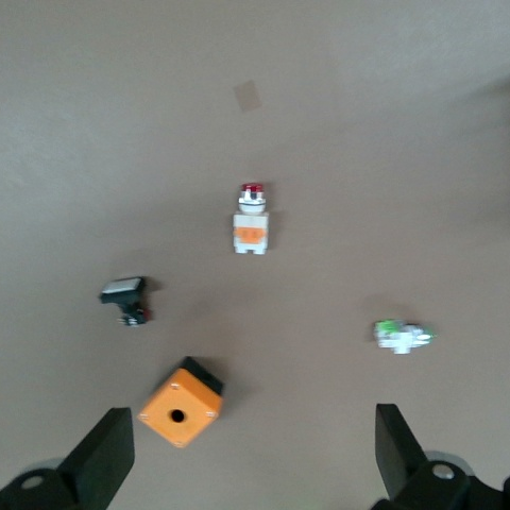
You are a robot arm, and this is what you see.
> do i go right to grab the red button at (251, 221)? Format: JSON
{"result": false}
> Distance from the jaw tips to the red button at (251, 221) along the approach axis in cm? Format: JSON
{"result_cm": 32.3}
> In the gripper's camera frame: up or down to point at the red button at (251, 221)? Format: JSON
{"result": "up"}
